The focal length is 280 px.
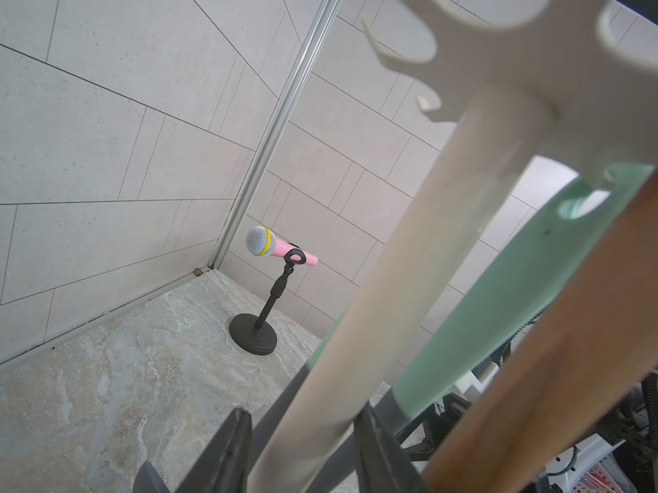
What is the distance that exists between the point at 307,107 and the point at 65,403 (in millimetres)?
701

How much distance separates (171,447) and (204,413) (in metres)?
0.062

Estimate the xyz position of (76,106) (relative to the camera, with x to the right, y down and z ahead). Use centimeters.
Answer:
(-25.4, -13.2, 26.0)

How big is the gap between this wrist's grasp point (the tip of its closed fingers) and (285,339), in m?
0.579

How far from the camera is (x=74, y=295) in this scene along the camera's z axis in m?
0.360

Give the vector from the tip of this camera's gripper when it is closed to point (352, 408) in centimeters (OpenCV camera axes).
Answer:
(1.6, -0.8, -0.9)

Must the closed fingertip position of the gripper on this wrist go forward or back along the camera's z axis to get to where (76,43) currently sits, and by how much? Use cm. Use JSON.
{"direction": "forward", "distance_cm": 14.5}

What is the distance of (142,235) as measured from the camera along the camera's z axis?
1.442ft

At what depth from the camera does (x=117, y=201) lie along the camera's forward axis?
361 millimetres

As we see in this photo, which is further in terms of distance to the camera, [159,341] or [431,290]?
[159,341]

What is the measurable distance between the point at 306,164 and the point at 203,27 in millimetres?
390

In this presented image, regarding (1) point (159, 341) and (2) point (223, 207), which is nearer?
(1) point (159, 341)

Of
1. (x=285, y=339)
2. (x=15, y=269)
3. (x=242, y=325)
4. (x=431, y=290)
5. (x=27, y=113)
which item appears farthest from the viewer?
(x=285, y=339)

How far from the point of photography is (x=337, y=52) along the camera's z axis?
2.232 ft

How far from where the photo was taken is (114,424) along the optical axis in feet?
0.993

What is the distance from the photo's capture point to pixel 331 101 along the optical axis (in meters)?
0.705

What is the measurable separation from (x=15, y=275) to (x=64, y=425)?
0.166m

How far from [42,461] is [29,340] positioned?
159mm

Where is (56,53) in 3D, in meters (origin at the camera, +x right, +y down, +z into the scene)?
(-0.238, -0.159, 0.227)

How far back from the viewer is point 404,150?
2.367ft

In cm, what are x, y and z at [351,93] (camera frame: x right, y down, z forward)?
(5.1, -34.8, 69.7)

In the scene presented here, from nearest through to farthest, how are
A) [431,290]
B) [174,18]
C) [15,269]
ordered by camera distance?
[431,290] → [15,269] → [174,18]

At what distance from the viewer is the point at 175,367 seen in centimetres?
41.3

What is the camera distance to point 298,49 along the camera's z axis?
2.145 ft

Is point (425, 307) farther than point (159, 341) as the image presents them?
No

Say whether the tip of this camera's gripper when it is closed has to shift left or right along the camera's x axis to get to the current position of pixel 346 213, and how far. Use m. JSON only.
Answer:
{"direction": "right", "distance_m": 0.050}

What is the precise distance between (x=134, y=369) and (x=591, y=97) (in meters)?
0.498
